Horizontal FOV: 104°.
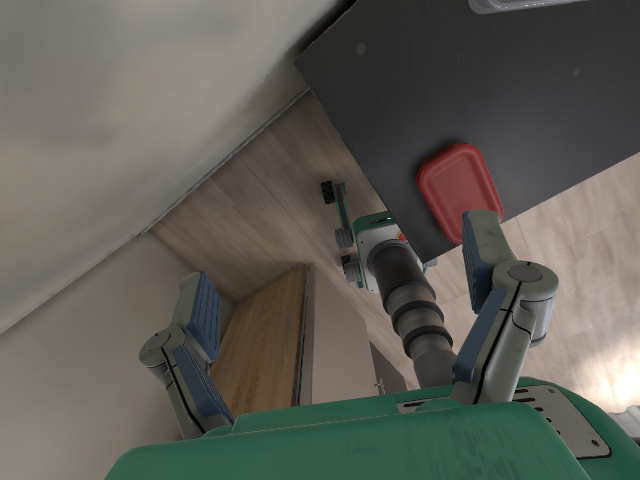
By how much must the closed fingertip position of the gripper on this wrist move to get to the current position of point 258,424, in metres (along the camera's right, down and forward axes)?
(-0.016, 0.024, -0.080)

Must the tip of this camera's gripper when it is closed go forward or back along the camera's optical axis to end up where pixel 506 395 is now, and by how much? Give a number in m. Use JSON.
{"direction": "back", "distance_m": 0.072}

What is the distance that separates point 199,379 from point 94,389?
1.19 meters

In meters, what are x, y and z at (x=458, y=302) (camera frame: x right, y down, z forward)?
(0.900, 0.406, 1.616)

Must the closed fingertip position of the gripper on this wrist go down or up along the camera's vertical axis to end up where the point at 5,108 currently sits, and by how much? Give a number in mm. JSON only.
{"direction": "up", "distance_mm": 67}

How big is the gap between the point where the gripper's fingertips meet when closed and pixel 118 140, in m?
0.22

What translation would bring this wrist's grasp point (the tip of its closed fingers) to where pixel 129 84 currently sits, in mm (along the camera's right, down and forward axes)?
(-124, -108, 29)

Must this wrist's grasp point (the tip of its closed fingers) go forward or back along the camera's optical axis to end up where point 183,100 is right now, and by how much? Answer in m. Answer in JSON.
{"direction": "forward", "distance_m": 0.111}

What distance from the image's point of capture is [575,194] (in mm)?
1252

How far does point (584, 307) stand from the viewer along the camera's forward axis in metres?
1.62

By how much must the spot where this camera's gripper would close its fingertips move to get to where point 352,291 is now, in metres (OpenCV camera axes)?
(0.202, 0.317, 1.453)

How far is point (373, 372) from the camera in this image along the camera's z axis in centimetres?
130.3

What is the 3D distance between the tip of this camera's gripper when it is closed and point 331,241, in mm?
1277

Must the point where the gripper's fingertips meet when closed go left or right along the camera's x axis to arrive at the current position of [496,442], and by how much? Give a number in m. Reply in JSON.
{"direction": "right", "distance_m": 0.018}

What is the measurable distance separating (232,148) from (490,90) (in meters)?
0.90

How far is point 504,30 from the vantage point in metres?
0.32

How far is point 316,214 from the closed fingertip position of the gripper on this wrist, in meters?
1.20

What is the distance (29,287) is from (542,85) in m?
0.93

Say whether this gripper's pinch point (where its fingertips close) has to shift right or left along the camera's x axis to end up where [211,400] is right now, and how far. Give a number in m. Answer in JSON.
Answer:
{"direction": "left", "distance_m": 0.033}

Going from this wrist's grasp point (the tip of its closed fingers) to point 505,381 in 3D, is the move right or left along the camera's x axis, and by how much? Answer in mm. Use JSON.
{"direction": "right", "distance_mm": 37}
